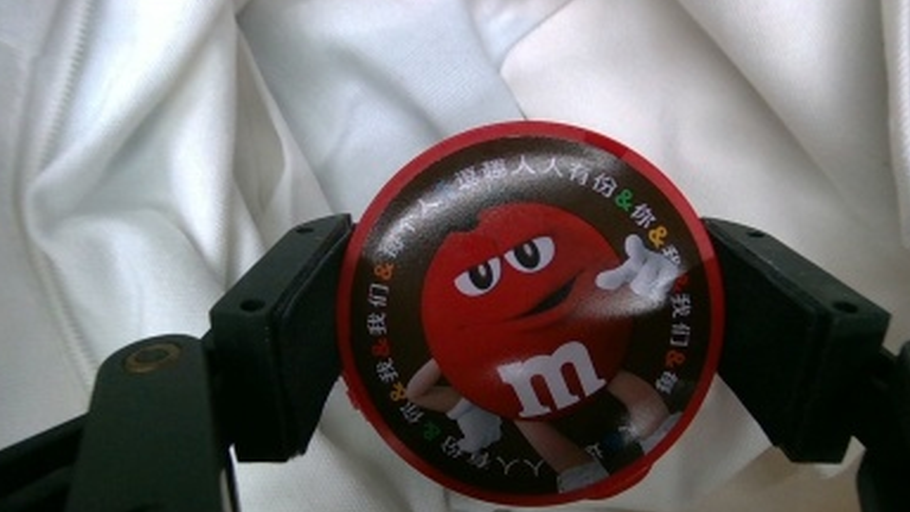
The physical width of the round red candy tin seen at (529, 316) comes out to 6 cm.
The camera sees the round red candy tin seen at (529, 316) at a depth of 7 cm.
